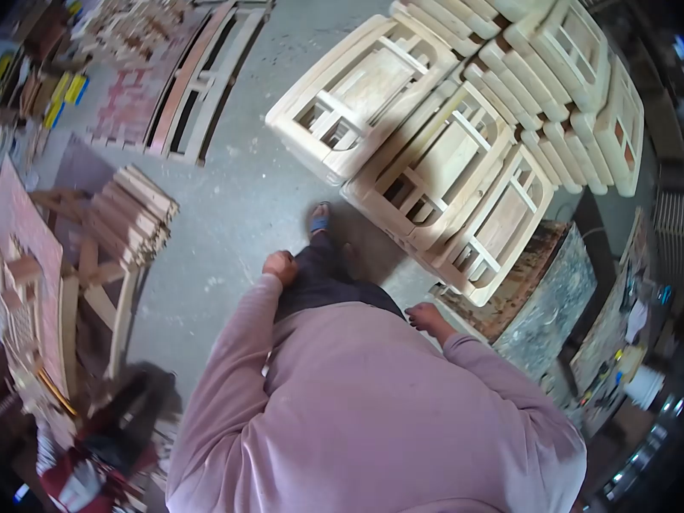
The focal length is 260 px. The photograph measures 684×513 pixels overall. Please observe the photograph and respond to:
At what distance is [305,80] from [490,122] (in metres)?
0.604

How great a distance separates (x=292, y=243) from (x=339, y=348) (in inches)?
38.47

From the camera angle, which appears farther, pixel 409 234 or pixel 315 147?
pixel 409 234

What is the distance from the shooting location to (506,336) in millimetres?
759

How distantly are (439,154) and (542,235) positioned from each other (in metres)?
0.642

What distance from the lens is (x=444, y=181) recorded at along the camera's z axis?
700 millimetres

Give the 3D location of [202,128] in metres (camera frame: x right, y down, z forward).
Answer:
(-0.644, -0.593, 0.992)

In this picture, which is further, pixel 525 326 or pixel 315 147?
pixel 525 326

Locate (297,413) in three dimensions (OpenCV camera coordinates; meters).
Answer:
(-0.037, 0.138, 0.198)

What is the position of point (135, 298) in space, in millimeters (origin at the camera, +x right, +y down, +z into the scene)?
(-1256, 269, 1224)

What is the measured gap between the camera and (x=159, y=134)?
0.971m

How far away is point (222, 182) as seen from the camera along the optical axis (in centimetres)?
116.8

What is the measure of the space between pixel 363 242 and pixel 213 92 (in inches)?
41.07

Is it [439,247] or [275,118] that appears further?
[439,247]

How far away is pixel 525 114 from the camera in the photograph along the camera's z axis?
1.813ft

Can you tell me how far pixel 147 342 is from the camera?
3.948 feet

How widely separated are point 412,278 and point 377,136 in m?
0.889

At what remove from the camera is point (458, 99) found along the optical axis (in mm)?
640

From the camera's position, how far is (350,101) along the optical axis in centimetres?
58.4

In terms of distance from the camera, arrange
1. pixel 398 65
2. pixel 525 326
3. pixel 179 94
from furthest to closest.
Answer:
pixel 179 94
pixel 525 326
pixel 398 65

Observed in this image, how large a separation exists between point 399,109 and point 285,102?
0.280 metres

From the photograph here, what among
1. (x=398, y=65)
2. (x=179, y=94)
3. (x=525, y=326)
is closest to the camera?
(x=398, y=65)

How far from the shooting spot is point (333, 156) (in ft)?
1.938
